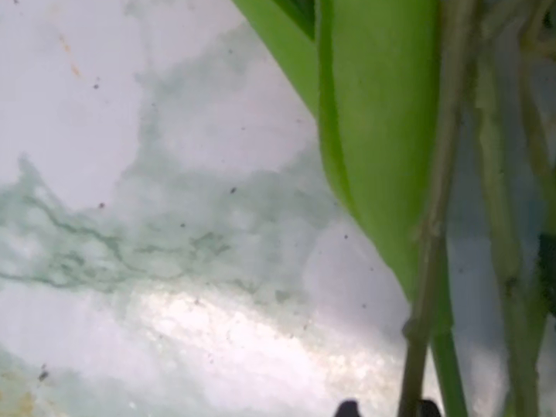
Prompt: I'd like the distance from the camera to pixel (179, 313).
Response: About 13.5 centimetres from the camera.

Prompt: Distance of pixel (22, 241) relative to pixel (279, 239)?
Response: Somewhere around 6.5 centimetres.

Prompt: is the camera less than 17 centimetres away from pixel (279, 239)
(Y/N)
Response: Y

